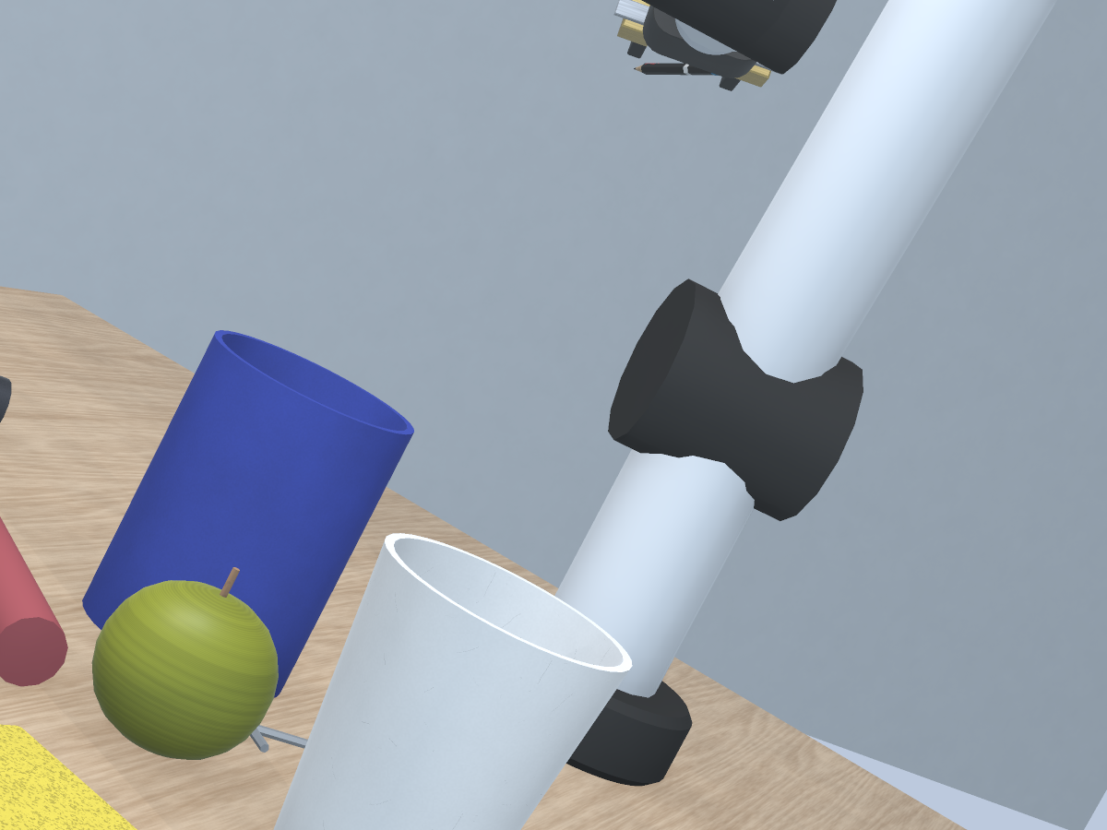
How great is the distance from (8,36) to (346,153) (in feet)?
2.358

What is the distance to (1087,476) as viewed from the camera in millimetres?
5718

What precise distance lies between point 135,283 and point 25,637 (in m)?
3.837

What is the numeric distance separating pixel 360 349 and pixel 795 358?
12.548 ft

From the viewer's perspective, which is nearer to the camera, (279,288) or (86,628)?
(86,628)

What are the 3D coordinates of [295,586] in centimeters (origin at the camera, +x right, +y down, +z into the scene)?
(-9.5, 6.3, 83.9)

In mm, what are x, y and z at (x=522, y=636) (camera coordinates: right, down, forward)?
(-10, 68, 701)

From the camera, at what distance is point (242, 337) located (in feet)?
2.877

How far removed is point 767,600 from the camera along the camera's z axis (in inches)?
213.72

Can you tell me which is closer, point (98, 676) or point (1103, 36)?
point (98, 676)

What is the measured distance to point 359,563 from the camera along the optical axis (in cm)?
113.8

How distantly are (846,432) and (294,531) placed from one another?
26.7cm

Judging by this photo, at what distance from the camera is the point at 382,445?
83.7 centimetres

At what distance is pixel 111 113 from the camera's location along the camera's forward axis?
436.8 cm

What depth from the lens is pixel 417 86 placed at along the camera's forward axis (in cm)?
461.1

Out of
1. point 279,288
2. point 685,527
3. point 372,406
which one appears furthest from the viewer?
point 279,288

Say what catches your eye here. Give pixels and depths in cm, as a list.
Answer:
- pencil (672, 69): 146.5 cm

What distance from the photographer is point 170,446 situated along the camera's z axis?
841 millimetres
